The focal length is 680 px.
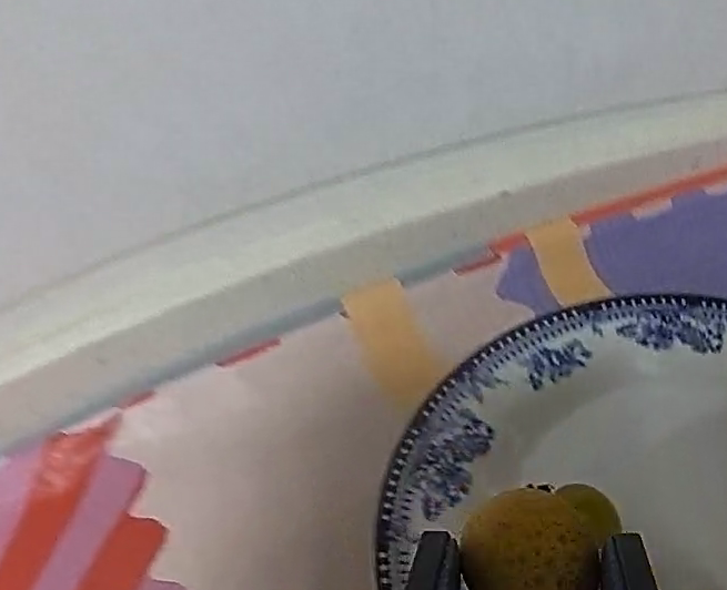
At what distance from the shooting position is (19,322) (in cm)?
23.2

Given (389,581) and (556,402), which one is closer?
(389,581)

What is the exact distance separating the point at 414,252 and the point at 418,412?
7.6cm

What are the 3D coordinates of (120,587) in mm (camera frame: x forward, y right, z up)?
(200, -84, -91)

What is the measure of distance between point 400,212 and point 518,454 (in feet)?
0.35

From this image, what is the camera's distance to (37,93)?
19.6cm

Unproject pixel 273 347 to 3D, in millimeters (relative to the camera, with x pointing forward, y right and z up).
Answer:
(261, -35, -20)

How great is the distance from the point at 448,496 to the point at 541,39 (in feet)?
0.60

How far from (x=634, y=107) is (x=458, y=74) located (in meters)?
0.10

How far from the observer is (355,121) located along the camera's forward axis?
252 millimetres

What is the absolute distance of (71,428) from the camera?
0.24 metres

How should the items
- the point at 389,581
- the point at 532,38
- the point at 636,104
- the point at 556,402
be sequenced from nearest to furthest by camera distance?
the point at 389,581 → the point at 556,402 → the point at 532,38 → the point at 636,104

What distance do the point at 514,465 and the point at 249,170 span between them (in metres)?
0.14

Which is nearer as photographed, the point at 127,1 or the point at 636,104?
the point at 127,1

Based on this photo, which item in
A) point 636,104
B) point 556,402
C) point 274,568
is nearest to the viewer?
point 274,568

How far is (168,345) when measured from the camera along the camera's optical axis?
0.25 meters

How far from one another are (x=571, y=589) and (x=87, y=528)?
0.601 ft

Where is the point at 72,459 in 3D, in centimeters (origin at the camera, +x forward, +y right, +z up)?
(23.6, -11.2, -5.7)

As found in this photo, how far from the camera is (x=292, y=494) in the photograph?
0.724ft

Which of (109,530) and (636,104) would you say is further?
(636,104)

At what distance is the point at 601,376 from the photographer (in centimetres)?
23.5

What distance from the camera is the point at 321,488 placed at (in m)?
0.22

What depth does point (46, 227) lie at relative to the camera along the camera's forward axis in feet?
0.73
